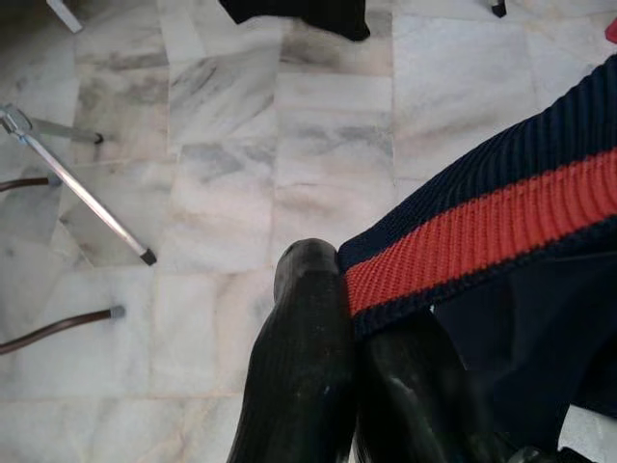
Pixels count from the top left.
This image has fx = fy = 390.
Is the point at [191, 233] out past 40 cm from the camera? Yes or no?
Yes.

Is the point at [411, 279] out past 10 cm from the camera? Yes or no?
No.

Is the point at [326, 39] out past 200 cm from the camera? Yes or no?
No.

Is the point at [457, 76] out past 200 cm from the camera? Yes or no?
No.

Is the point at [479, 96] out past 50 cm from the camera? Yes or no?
Yes.

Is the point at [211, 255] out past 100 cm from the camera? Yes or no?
No.

